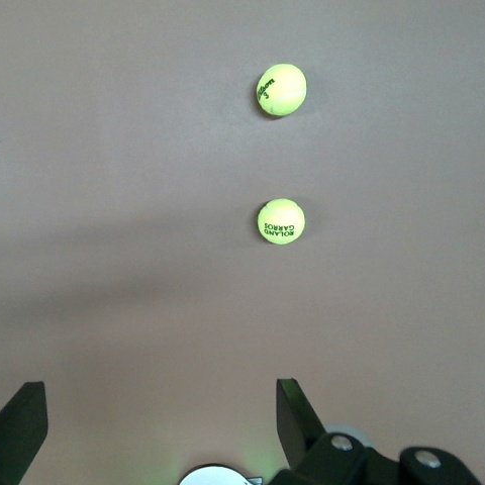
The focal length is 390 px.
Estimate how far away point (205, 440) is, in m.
0.715
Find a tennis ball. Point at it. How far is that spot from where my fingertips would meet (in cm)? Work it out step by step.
Where the fingertips would meet: pixel (161, 386), depth ≈ 16.4 cm
Tennis ball: pixel (282, 83), depth ≈ 52.1 cm
Ahead = object depth − fingertip depth = 52.1 − 16.4 = 35.7 cm
Right of the fingertips ≈ 13.8 cm
Down from the fingertips ≈ -27.5 cm
Straight-line distance = √(ahead² + right² + down²) = √(35.7² + 13.8² + (-27.5)²) = 47.1 cm
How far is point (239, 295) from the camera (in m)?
0.652
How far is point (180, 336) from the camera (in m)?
0.671
